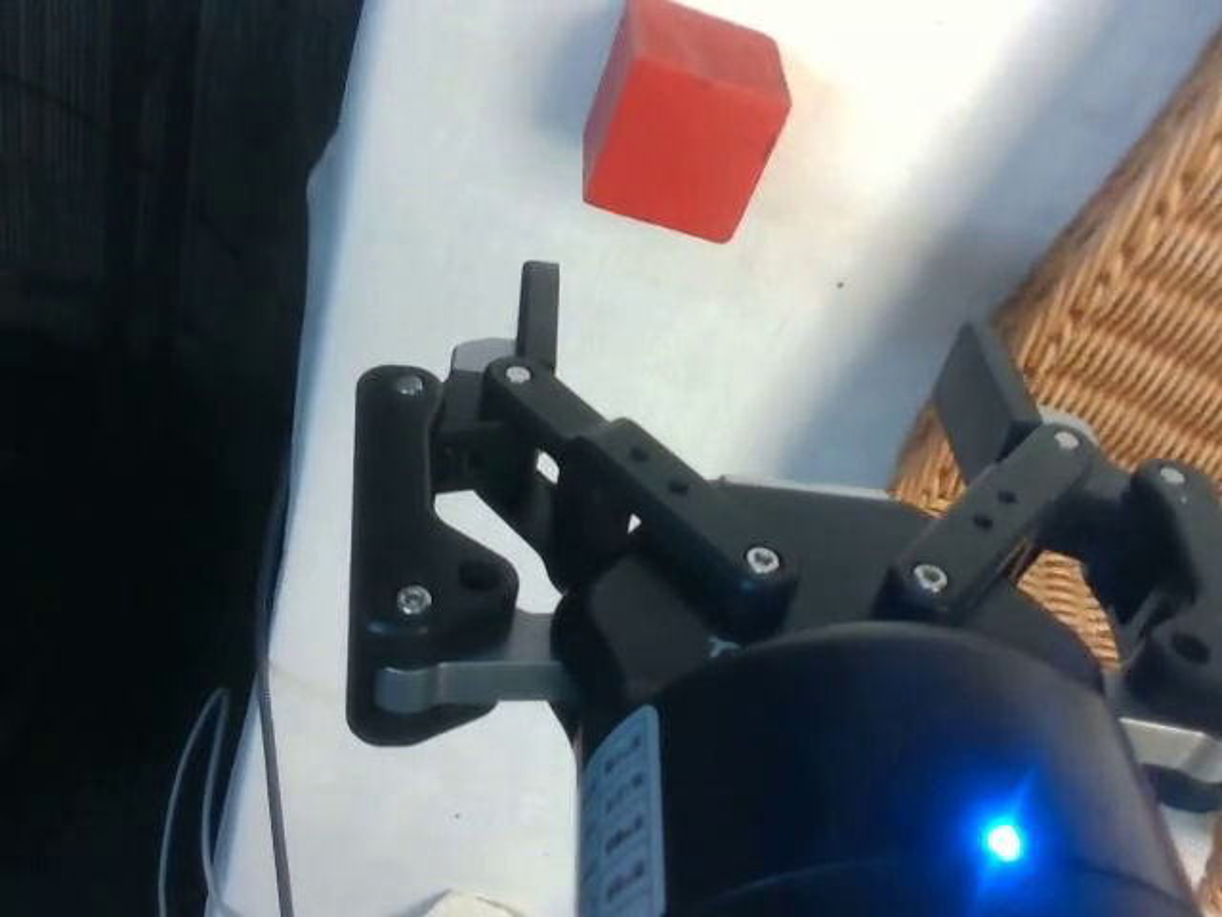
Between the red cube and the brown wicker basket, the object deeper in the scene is the brown wicker basket.
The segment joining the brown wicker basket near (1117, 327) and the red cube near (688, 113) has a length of 0.20m.
